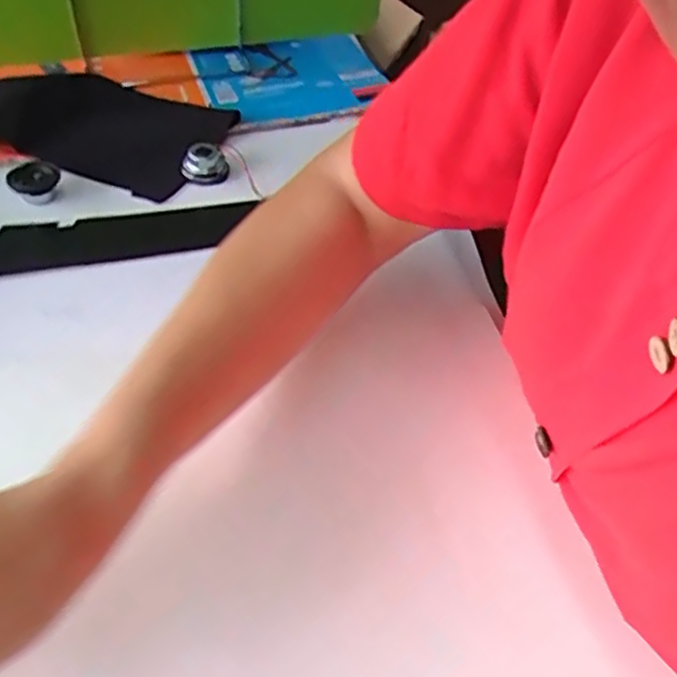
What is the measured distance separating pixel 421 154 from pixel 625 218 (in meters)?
0.11

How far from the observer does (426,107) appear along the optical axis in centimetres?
32.8

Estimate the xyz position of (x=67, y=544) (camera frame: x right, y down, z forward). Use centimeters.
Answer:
(-9.7, 7.4, 24.9)

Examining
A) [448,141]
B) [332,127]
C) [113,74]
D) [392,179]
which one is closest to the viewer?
[448,141]

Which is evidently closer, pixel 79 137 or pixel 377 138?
pixel 377 138

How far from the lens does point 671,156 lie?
0.24 metres

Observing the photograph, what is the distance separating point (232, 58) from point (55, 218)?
0.943 ft

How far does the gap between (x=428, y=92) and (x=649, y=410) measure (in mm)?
178

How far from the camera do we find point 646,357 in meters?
0.24

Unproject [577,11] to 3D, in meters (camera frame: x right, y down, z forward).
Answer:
(0.091, -0.124, 0.269)

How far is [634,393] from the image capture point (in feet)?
0.82

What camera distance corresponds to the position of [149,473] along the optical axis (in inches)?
11.18

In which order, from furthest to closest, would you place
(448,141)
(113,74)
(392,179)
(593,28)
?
(113,74) → (392,179) → (448,141) → (593,28)

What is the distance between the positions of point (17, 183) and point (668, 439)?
45.3 centimetres

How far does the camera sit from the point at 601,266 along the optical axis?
0.859ft

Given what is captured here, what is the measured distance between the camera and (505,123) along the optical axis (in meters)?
0.31

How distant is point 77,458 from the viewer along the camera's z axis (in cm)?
27.2

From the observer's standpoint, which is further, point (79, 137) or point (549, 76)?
point (79, 137)

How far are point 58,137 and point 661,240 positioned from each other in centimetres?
51.2

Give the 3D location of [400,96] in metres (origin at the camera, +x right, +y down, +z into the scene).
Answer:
(0.031, -0.120, 0.348)

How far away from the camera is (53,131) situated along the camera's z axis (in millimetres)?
593

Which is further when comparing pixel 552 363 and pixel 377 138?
pixel 377 138
